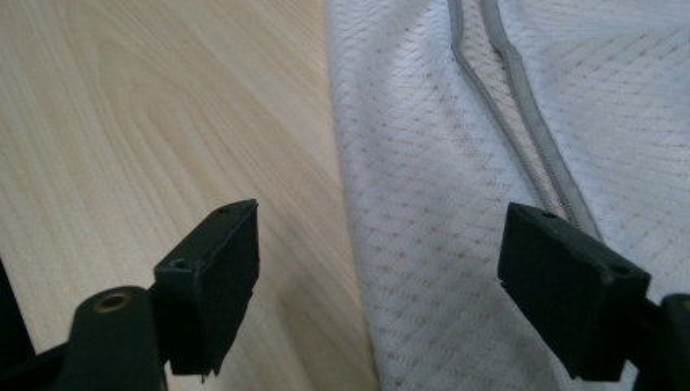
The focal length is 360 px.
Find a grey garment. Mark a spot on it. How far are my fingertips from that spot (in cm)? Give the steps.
Where the fingertips would meet: at (372, 216), depth: about 11.2 cm
Grey garment: at (435, 176), depth: about 12.9 cm
Ahead = object depth - fingertip depth = 12.9 - 11.2 = 1.7 cm
Right of the fingertips: about 2.4 cm
Down from the fingertips: about -1.3 cm
Distance = sqrt(ahead^2 + right^2 + down^2) = sqrt(1.7^2 + 2.4^2 + (-1.3)^2) = 3.2 cm
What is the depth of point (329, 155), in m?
0.135
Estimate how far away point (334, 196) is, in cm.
12.7
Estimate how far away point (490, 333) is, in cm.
10.4
